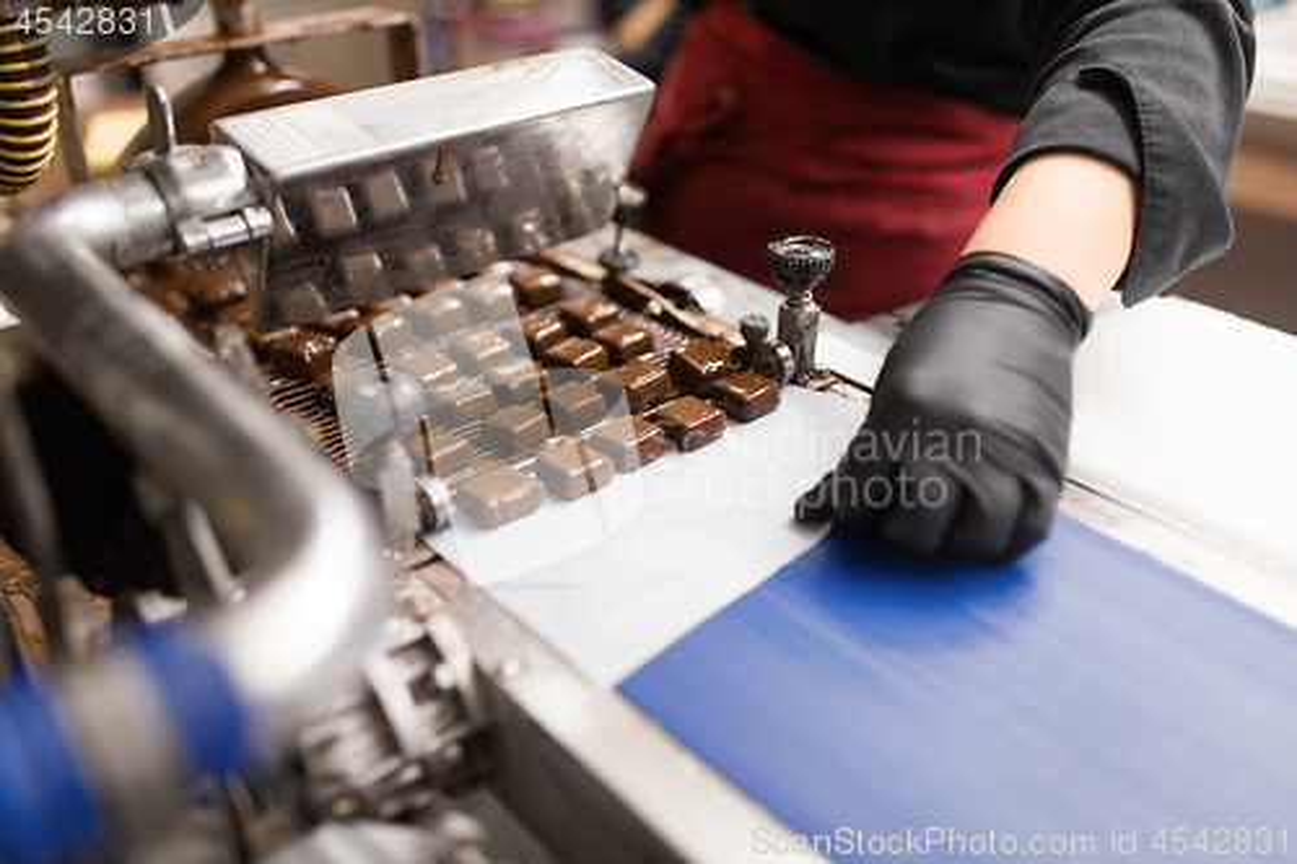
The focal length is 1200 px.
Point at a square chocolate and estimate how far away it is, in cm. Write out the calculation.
Location: (499, 496)
Edges: (455, 499), (543, 494)
Size in the image = sqrt((543 - 455)**2 + (499 - 494)**2) = 88 px
True size ~ 3.7 cm
Depth = focal length * true size / size in the image = 1200 * 3.7 / 88 = 50.5 cm
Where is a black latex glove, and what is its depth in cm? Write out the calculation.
Location: (966, 419)
Edges: (901, 548), (1041, 271)
Size in the image = sqrt((1041 - 901)**2 + (548 - 271)**2) = 310 px
True size ~ 12.6 cm
Depth = focal length * true size / size in the image = 1200 * 12.6 / 310 = 48.8 cm
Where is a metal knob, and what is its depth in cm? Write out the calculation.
Location: (800, 284)
Edges: (800, 234), (800, 377)
Size in the image = 377 - 234 = 143 px
True size ~ 6.7 cm
Depth = focal length * true size / size in the image = 1200 * 6.7 / 143 = 56.2 cm
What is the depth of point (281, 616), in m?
0.296
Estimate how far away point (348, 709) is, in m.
0.405
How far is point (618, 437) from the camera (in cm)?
53.8
